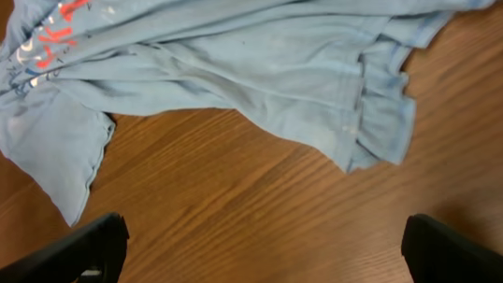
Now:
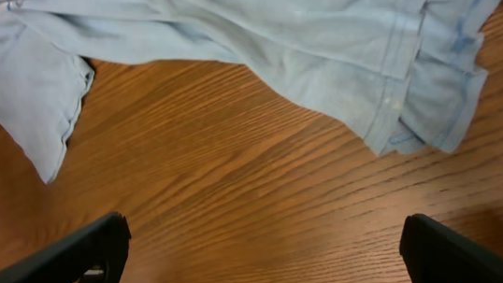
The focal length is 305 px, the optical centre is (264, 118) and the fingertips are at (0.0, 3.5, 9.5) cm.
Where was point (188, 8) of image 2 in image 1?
[190, 69]
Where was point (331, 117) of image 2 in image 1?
[306, 145]
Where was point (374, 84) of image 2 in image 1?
[334, 116]
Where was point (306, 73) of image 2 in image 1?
[282, 112]
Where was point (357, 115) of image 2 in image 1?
[325, 141]
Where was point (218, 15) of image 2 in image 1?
[213, 73]
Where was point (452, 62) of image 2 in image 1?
[388, 95]
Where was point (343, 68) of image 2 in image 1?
[310, 106]
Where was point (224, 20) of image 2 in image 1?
[218, 76]
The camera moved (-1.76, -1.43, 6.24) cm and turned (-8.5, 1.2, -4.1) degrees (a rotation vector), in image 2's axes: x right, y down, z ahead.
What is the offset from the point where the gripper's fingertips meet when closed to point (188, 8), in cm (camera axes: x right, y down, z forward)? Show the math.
In image 1: (190, 69)
Lens distortion: small
Corrected for the turn = (190, 69) rotated by (8.5, -1.2, 4.1) degrees = (186, 15)
Disparity in y = 15 - 8 = 7 px, too small to triangulate
Depth by eye ≈ 26.3 cm
Right of the camera = (x - centre x) × depth / focal length = (188 - 264) × 26.3 / 305 = -6.6 cm
Down from the camera = (y - centre y) × depth / focal length = (8 - 118) × 26.3 / 305 = -9.5 cm
From the fingertips = (right, down, depth) - fingertips = (-6.6, -9.5, 26.3) - (0.0, 3.5, 9.5) = (-6.6, -13.0, 16.8) cm
Between the fingers? no
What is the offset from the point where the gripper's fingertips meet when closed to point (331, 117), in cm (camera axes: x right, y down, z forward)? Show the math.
In image 1: (306, 145)
Lens distortion: small
Corrected for the turn = (306, 145) rotated by (8.5, -1.2, 4.1) degrees = (299, 102)
Disparity in x = 299 - 331 = -32 px
Pixels from centre = 299 - 264 = 35 px
Depth = (focal length × move right - pixels from centre × move ahead) / disparity = (305 × (-1.76) - 35 × 6.24) / (-32) = (-536.8 - 218.4) / (-32) = -755.2 / (-32) = 23.6 cm
Right of the camera = (x - centre x) × depth / focal length = (331 - 264) × 23.6 / 305 = 5.2 cm
Down from the camera = (y - centre y) × depth / focal length = (117 - 118) × 23.6 / 305 = -0.1 cm
From the fingertips = (right, down, depth) - fingertips = (5.2, -0.1, 23.6) - (0.0, 3.5, 9.5) = (5.2, -3.6, 14.1) cm
Between the fingers? no
